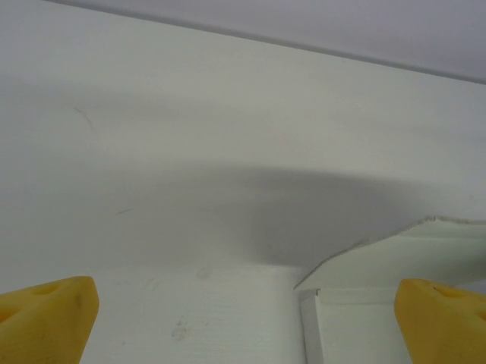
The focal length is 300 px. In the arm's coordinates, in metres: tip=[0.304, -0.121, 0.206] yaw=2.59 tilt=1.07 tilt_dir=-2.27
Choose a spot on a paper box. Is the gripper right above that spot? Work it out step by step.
Paper box: pixel (351, 327)
Spot straight below the gripper: (188, 346)
Offset right in the image: about 0.155 m
Offset up in the image: about 0.020 m
Image right, in the arm's axes = (cos(yaw), sin(yaw)) = (cos(2.59), sin(2.59)) = (-0.852, 0.524)
Image up, in the arm's axes = (-sin(yaw), cos(yaw)) = (-0.524, -0.852)
Move = offset right * image right + offset up * image up = 0.155 * (-0.852, 0.524) + 0.020 * (-0.524, -0.852) = (-0.143, 0.064) m
Target = tip + move = (0.304, -0.121) + (-0.143, 0.064) = (0.161, -0.057) m
Length of the move = sqrt((-0.143)^2 + 0.064^2) = 0.157 m
Lined up (within 0.02 m)? 0.157 >= 0.02, so no
